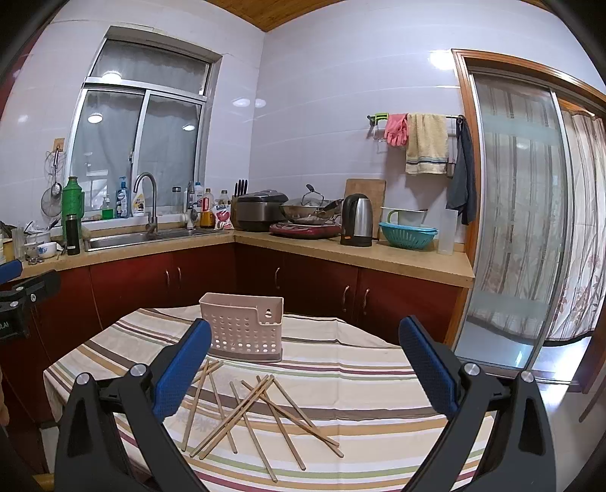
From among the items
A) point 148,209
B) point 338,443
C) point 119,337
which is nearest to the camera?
point 338,443

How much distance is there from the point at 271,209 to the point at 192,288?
63.0 centimetres

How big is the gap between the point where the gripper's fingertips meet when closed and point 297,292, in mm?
894

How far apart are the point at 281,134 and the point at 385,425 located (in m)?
1.863

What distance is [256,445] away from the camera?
0.269 m

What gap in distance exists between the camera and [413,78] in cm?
99.6

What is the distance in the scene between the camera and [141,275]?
2.660 feet

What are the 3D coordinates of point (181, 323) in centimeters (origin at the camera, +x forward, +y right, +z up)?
(61.7, -37.1, -20.6)

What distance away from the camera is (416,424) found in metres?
0.302

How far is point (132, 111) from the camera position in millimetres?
1083

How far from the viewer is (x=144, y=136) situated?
123.7 cm

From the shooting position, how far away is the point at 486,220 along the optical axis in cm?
107.1

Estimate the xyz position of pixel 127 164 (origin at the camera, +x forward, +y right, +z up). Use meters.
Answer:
(1.179, -1.237, 0.643)

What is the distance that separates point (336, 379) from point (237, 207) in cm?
116.1

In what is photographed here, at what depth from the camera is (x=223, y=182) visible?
1.721 m

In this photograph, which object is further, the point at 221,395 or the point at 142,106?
the point at 142,106

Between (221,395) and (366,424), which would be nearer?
(366,424)

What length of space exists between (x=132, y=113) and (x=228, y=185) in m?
1.028

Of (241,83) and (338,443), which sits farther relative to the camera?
(241,83)

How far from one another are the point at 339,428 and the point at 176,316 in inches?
23.66

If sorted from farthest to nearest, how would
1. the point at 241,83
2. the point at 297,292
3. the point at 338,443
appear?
1. the point at 241,83
2. the point at 297,292
3. the point at 338,443

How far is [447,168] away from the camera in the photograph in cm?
97.4

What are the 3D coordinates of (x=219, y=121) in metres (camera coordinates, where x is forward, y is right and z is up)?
(1.545, -0.678, 1.078)

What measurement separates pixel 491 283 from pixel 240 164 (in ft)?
6.879

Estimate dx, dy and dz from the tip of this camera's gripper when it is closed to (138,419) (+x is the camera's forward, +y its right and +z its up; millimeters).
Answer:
(-86, -51, -13)

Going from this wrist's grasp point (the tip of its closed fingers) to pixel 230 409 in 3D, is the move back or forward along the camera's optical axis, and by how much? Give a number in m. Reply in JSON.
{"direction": "forward", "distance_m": 0.212}

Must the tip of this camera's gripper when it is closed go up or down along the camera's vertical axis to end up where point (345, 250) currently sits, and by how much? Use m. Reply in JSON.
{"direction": "up", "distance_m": 0.057}
